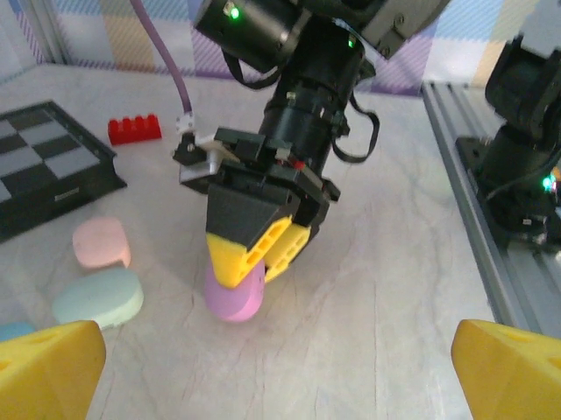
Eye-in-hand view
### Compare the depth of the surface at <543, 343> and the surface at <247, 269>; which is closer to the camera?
the surface at <543, 343>

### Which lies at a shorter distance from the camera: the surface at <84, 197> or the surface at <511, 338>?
the surface at <511, 338>

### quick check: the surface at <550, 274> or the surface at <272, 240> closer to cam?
the surface at <272, 240>

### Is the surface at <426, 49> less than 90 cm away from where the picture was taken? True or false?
true

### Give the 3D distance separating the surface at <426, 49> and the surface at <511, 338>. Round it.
~64 cm

